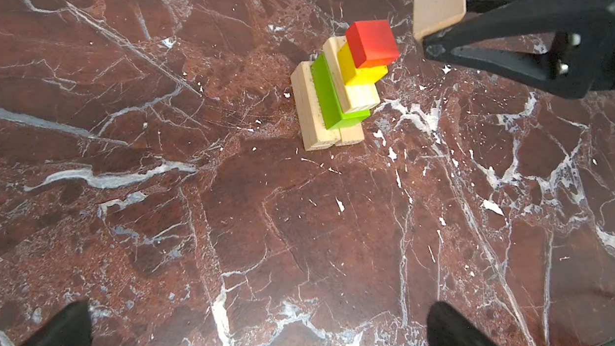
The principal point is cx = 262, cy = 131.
Input: In cm, what is the displacement from the camera's optical center to the lime-green bar? Use the axes x forward, y right, z up.
Output: [29.0, 6.4, 1.2]
